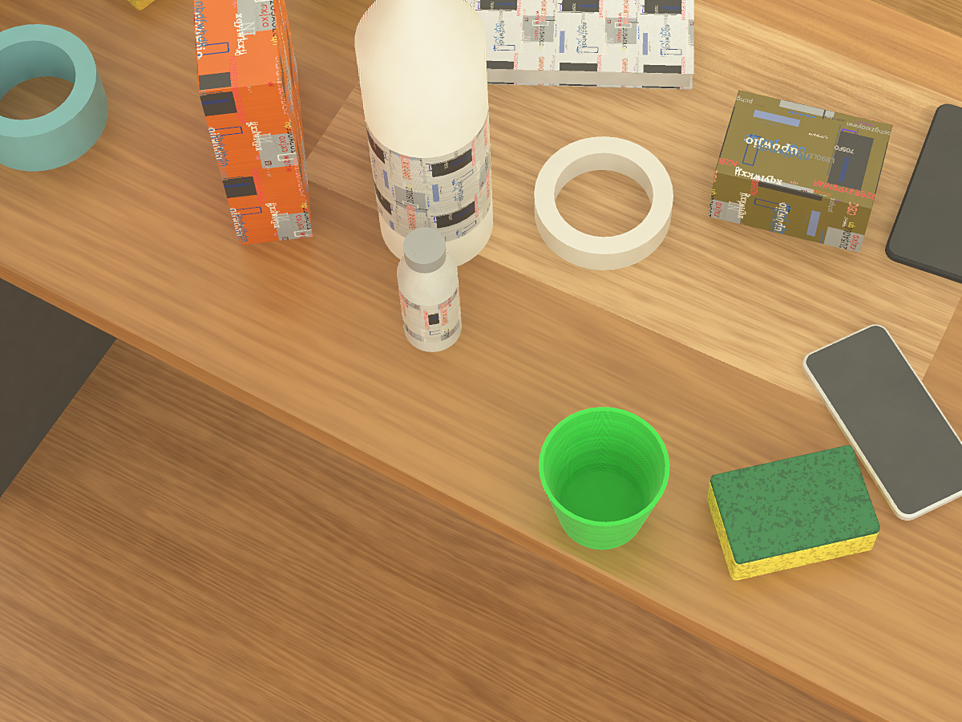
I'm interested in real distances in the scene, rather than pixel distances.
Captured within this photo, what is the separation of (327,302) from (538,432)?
19.4 cm

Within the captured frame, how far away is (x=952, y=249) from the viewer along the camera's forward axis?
1.478m

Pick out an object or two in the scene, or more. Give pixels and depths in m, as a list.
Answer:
- bottle (429,291): 1.383 m
- sponge (792,513): 1.350 m

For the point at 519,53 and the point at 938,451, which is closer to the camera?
the point at 938,451

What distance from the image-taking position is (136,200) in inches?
60.21

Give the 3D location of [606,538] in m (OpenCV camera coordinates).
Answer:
(0.087, 0.123, 1.347)

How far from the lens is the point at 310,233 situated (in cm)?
150.3

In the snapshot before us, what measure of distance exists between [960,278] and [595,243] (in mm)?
277

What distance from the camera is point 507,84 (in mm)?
1570

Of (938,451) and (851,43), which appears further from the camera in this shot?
(851,43)

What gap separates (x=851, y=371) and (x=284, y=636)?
34.92 inches

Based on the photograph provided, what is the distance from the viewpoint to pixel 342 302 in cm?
148.2

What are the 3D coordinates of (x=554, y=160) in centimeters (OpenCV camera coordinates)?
(5.7, -15.5, 150.7)

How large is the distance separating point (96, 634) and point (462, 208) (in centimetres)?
90.3

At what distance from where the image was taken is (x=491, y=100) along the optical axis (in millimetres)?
1563

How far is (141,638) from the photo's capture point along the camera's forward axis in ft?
6.949

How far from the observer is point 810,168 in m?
1.449
